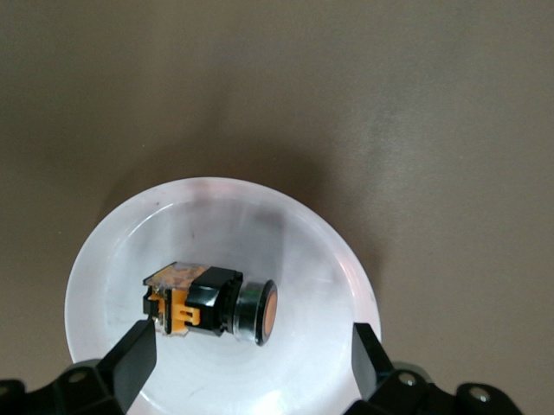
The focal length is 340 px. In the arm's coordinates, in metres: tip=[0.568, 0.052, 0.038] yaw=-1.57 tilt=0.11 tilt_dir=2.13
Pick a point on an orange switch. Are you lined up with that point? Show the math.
Orange switch: at (212, 306)
Going straight down, the gripper lands at: (258, 326)
Offset right in the image ~ -0.023 m
Offset up in the image ~ 0.009 m
Image right, in the arm's axes = (cos(yaw), sin(yaw)) = (cos(-1.57), sin(-1.57)) = (0.001, -1.000)
Image up, in the arm's axes = (-sin(yaw), cos(yaw)) = (1.000, 0.001)
Move = offset right * image right + offset up * image up = -0.023 * (0.001, -1.000) + 0.009 * (1.000, 0.001) = (0.009, 0.023) m
New position = tip + move = (0.568, 0.052) + (0.009, 0.023) = (0.577, 0.075) m
Length of the move = sqrt(0.009**2 + 0.023**2) = 0.025 m
Lined up (within 0.02 m)? 0.025 >= 0.02, so no
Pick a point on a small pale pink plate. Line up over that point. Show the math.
Small pale pink plate: at (216, 217)
Going straight down, the gripper lands at: (258, 326)
Offset right in the image ~ -0.028 m
Offset up in the image ~ 0.049 m
Image right, in the arm's axes = (cos(yaw), sin(yaw)) = (cos(-1.57), sin(-1.57)) = (0.001, -1.000)
Image up, in the arm's axes = (-sin(yaw), cos(yaw)) = (1.000, 0.001)
Move = offset right * image right + offset up * image up = -0.028 * (0.001, -1.000) + 0.049 * (1.000, 0.001) = (0.049, 0.028) m
New position = tip + move = (0.568, 0.052) + (0.049, 0.028) = (0.617, 0.080) m
Length of the move = sqrt(0.049**2 + 0.028**2) = 0.056 m
Lined up before moving (within 0.02 m)? 0.056 >= 0.02, so no
